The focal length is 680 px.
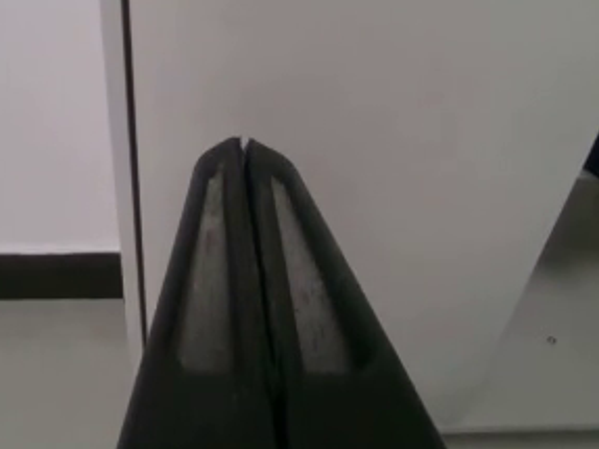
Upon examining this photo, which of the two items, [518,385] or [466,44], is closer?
[466,44]

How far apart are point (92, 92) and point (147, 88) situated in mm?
328

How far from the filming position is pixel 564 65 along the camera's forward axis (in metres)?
0.337

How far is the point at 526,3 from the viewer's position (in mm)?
309

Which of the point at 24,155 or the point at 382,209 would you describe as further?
the point at 24,155

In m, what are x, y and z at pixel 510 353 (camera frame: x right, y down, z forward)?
(0.177, 0.110, 0.627)

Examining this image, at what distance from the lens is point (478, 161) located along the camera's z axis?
1.208 ft

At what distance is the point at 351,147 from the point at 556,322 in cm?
39.7

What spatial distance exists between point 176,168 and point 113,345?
0.452 meters

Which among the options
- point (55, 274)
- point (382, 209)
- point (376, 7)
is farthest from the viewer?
point (55, 274)

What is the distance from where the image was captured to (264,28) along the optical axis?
0.939 ft

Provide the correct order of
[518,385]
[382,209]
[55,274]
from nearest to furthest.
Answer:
[382,209], [518,385], [55,274]

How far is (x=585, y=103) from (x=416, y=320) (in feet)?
0.552

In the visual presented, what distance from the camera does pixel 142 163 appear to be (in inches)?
12.52

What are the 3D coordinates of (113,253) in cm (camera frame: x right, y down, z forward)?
(-20.1, 3.2, 72.1)

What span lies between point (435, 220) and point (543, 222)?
6.6 centimetres

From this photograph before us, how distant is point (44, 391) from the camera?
0.678 metres

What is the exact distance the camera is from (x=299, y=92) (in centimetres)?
31.3

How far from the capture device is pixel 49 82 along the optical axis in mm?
582

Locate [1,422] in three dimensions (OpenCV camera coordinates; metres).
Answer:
(-0.296, 0.198, 0.650)

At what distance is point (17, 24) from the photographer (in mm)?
541

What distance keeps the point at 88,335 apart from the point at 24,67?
0.997 ft

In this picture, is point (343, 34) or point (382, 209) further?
point (382, 209)
